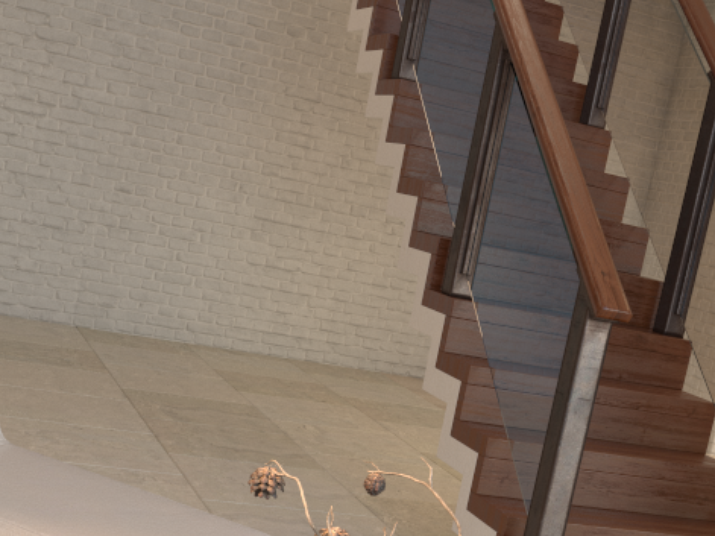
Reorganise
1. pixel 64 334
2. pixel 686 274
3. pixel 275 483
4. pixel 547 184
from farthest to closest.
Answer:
pixel 64 334, pixel 686 274, pixel 547 184, pixel 275 483

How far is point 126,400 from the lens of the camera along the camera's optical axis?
6540mm

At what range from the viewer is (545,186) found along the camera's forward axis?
4.21 meters

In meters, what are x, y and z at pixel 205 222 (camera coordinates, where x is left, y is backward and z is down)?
(0.98, -8.91, -0.28)

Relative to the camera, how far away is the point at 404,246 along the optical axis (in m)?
5.18

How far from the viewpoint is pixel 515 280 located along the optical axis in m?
4.30

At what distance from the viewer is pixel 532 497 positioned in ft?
12.6

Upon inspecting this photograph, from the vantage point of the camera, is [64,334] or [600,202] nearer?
[600,202]

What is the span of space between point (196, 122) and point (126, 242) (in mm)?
888

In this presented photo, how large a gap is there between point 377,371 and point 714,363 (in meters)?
4.85

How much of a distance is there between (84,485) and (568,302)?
5.61ft

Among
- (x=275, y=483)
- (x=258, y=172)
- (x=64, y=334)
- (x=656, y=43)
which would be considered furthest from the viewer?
(x=258, y=172)

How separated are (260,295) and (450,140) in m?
4.21

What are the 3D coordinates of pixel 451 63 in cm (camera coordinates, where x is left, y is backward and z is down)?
(-36, -516, -76)

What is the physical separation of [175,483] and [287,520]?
0.51 m

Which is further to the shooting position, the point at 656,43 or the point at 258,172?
the point at 258,172

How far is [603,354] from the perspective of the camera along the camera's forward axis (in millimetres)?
3761

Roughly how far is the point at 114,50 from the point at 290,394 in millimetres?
2501

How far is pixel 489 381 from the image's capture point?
4430mm

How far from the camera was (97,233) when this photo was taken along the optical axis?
8.71m

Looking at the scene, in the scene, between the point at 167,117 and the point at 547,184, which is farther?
the point at 167,117

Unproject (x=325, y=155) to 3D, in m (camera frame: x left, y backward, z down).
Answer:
(0.20, -9.11, -0.73)

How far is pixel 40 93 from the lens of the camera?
8522 millimetres
